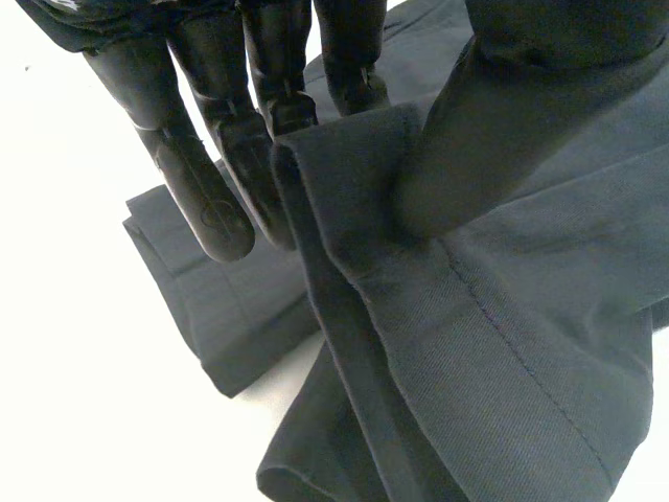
pixel 1,109 minus pixel 190,423 depth (inches) ... 9.5
depth at pixel 44,414 (inches) ... 12.7
depth to pixel 47,253 (inches) ... 16.6
camera-to-pixel 109,362 distance (inches) ... 13.6
pixel 49,424 depth (from camera) (inches) ... 12.5
distance from camera to pixel 161,443 (inches) ... 11.8
